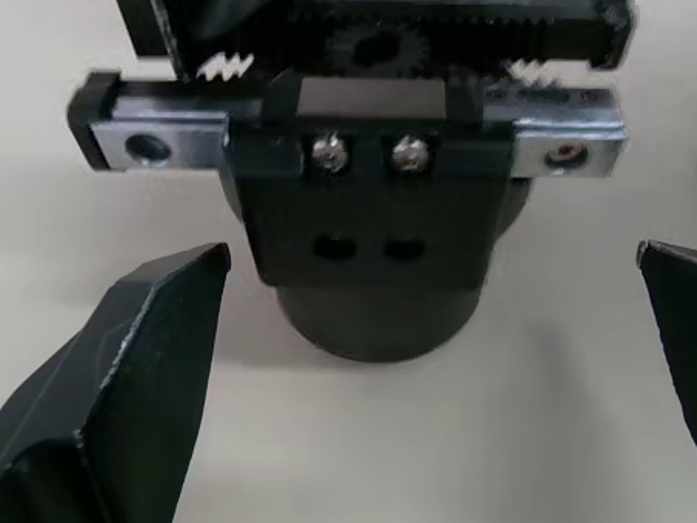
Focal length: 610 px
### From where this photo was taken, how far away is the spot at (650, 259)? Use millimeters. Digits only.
95

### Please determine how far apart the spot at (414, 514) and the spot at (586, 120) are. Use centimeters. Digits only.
7.1

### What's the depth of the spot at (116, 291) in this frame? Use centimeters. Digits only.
7.7

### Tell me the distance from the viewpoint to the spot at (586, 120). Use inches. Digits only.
3.1

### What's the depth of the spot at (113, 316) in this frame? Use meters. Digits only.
0.072

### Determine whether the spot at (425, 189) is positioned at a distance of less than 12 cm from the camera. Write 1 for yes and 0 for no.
1

